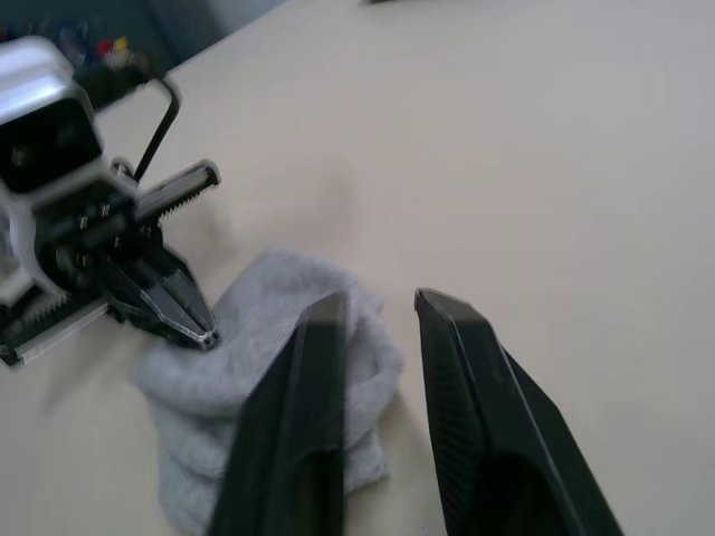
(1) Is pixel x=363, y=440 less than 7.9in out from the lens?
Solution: Yes.
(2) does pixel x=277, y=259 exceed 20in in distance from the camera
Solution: No.
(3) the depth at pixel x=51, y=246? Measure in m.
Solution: Around 0.180m.
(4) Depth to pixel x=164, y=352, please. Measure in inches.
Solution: Around 7.1in.
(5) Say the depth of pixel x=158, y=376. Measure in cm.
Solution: Around 16.2cm.
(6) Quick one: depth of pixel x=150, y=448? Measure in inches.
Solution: Around 6.7in.
